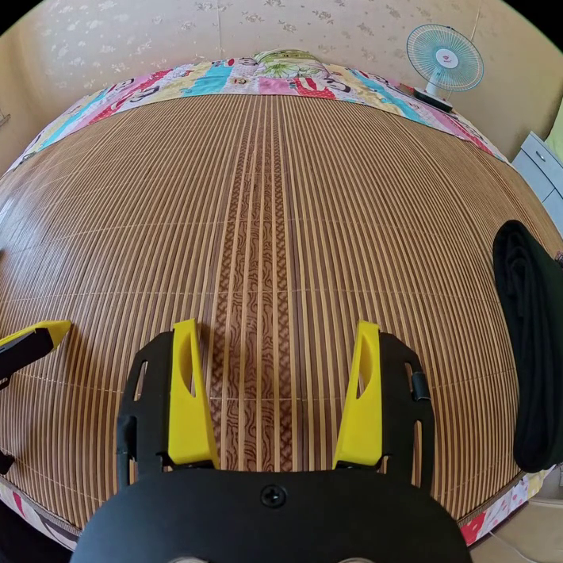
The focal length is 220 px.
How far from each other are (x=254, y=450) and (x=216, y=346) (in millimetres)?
65

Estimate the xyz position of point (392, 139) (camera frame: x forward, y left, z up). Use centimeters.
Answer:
(32.2, -18.7, 25.1)

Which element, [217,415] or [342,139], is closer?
[217,415]

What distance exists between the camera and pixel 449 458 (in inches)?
3.65

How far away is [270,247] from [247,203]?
0.057 m

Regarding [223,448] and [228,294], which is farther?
[228,294]

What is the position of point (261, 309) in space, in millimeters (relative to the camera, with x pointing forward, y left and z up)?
(142, 13, -18)

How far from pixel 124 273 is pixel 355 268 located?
0.181m

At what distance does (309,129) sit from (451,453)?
1.348ft

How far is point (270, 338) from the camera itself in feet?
0.433

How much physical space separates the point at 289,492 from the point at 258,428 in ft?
0.255

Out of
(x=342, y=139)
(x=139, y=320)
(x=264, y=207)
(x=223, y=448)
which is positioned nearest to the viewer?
(x=223, y=448)

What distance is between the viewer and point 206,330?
0.434 feet

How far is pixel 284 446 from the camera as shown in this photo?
99mm

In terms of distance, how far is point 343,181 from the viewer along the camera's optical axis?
22.8cm

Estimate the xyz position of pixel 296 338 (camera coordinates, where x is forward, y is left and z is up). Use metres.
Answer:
(0.133, -0.010, -0.035)

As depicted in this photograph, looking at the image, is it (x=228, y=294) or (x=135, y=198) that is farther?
(x=135, y=198)

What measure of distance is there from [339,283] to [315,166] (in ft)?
0.517

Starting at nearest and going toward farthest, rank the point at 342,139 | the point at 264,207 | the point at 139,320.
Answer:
the point at 139,320 < the point at 264,207 < the point at 342,139

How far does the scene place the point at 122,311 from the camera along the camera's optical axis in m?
0.137

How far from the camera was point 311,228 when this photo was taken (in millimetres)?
184

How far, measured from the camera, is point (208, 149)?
0.257 m

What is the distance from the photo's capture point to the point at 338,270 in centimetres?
16.3
